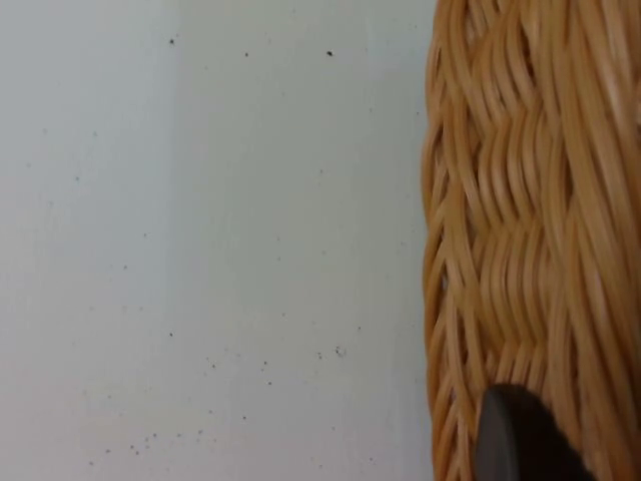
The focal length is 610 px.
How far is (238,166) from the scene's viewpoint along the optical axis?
0.531 feet

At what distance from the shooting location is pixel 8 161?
13.9 cm

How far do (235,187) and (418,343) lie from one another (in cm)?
6.9

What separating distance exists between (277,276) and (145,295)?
0.034 meters

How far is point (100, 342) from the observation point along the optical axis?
0.142 meters

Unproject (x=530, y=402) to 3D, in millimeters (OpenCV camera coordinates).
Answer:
(36, 26, 107)

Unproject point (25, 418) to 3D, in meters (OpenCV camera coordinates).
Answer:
(-0.064, 0.036, 0.132)

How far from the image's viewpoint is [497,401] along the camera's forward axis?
0.109 metres

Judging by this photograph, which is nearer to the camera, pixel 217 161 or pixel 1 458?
pixel 1 458

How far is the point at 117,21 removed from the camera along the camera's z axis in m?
0.155

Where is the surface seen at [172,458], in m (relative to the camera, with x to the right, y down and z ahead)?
(-0.036, 0.049, 0.146)

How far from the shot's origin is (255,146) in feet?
0.542

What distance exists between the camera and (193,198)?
0.155 meters

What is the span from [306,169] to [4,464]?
0.101 metres

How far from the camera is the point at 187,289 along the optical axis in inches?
6.01

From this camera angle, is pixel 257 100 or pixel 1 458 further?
pixel 257 100

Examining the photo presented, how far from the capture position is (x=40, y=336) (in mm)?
136

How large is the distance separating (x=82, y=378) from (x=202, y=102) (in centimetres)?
7.4
